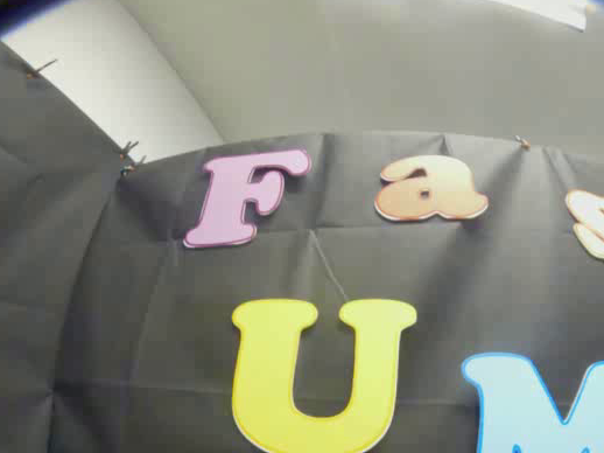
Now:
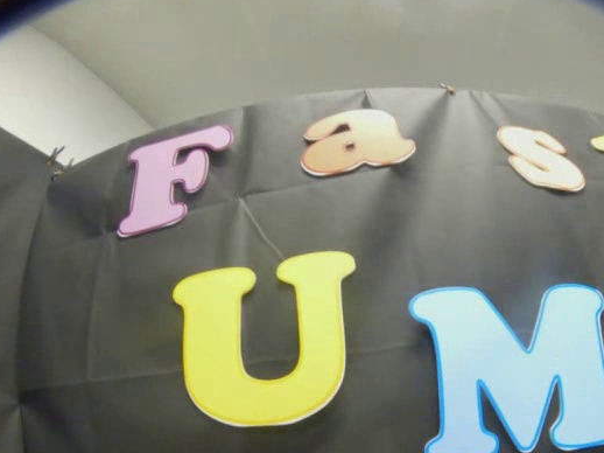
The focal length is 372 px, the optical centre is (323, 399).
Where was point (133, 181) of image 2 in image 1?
[206, 192]
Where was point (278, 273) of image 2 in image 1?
[340, 314]
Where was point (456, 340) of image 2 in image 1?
[500, 404]
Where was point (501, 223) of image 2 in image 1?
[558, 293]
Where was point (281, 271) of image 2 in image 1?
[344, 312]
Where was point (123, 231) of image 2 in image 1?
[189, 242]
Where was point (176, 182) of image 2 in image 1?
[249, 201]
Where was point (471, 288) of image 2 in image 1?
[522, 356]
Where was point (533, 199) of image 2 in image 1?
[590, 270]
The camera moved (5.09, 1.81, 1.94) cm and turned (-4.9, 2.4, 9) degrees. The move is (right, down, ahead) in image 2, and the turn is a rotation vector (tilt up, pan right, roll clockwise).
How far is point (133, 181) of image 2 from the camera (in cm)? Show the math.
Same point in image 1: (206, 192)
Lens distortion: too large to triangulate
Estimated depth ≈ 64.0 cm
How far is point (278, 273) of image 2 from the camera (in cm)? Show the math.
Same point in image 1: (340, 314)
Lens distortion: too large to triangulate
Estimated depth ≈ 59.9 cm
